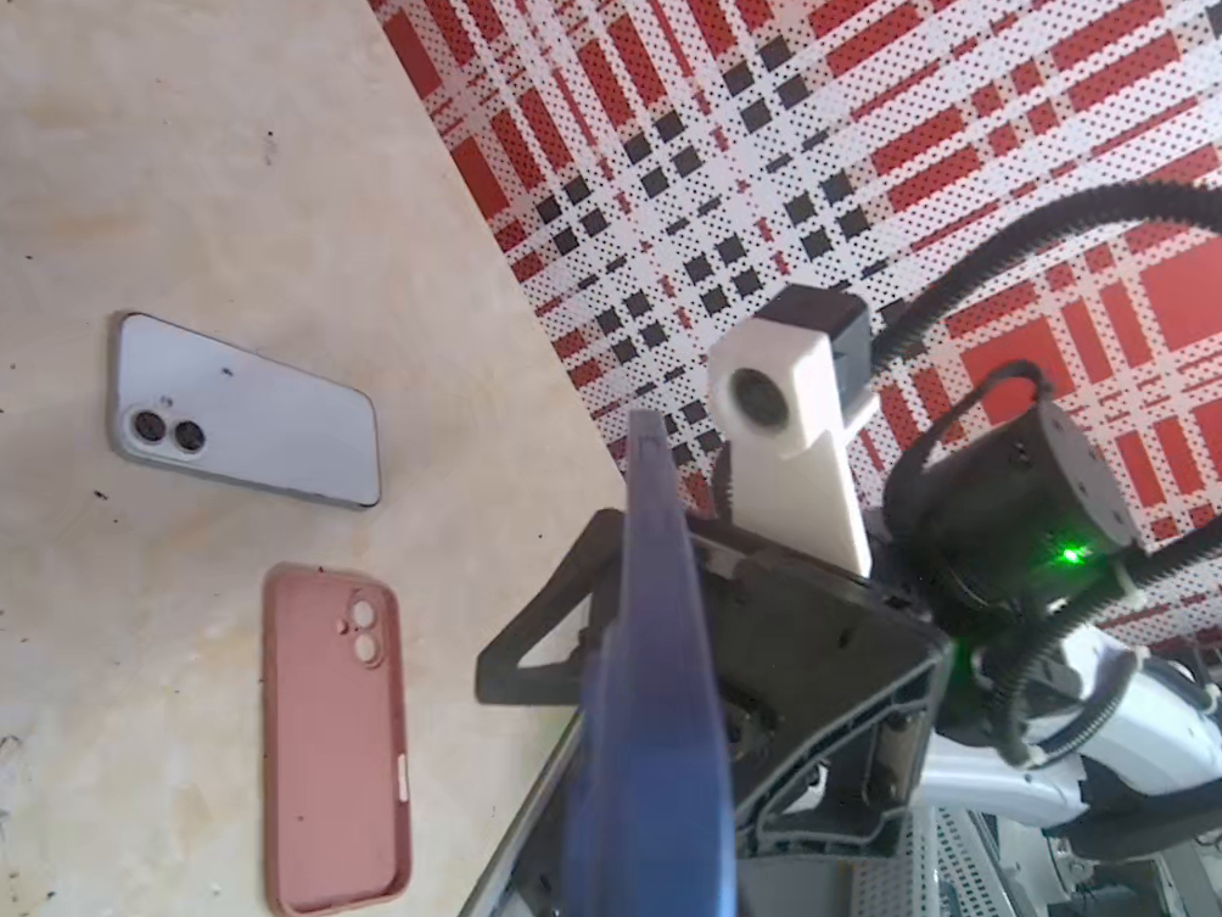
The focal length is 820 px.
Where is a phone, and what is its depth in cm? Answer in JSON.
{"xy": [219, 412], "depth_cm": 41.0}
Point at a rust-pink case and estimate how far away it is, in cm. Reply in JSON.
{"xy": [334, 630], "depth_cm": 42.8}
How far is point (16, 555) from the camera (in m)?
0.321
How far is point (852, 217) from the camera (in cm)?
67.7
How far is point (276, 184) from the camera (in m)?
0.507
